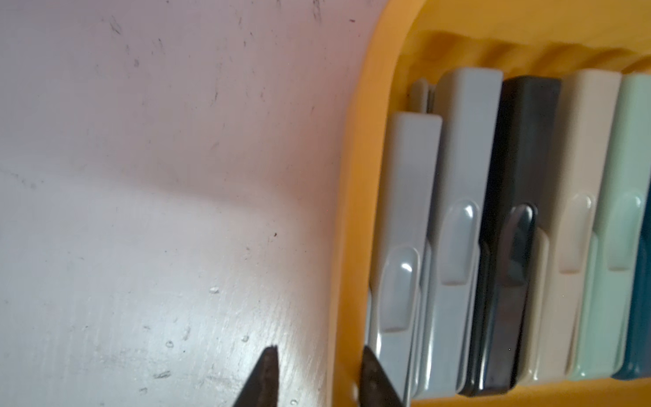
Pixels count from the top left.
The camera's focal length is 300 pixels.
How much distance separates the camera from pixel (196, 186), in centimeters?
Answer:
13.3 cm
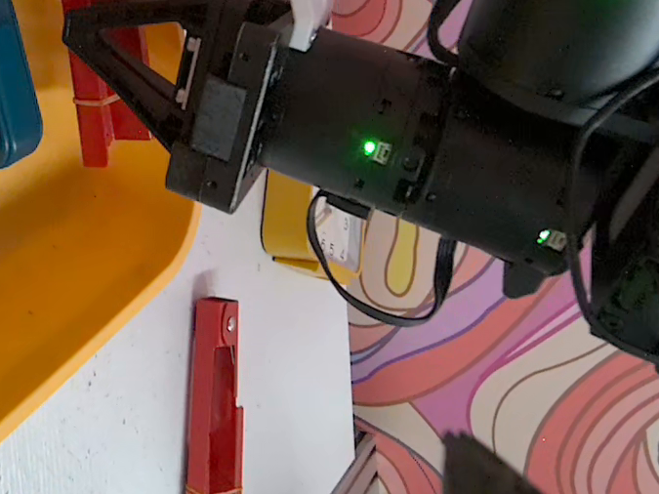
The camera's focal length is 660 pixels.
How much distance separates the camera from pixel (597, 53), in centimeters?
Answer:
21.1 cm
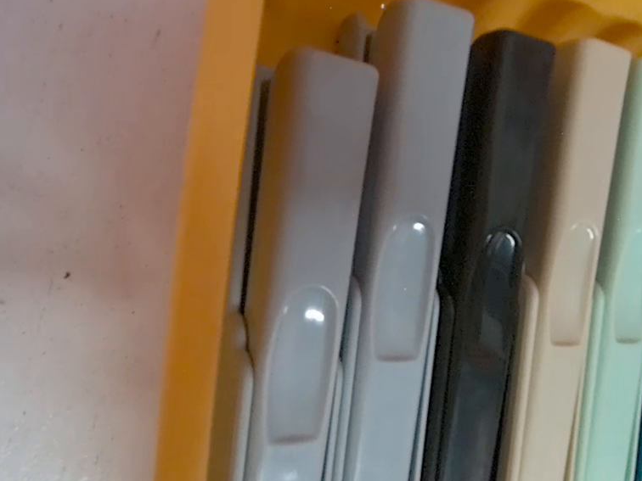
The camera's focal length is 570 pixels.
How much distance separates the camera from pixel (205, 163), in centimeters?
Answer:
8.7 cm
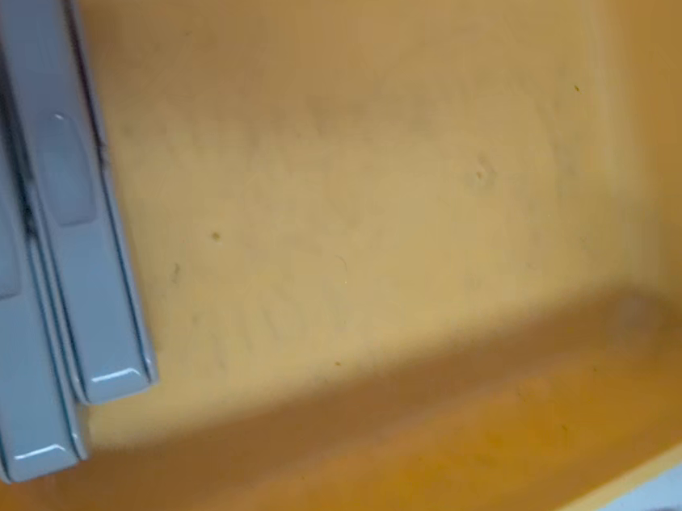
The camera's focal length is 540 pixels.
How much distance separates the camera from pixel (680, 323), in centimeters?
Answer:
29.7 cm
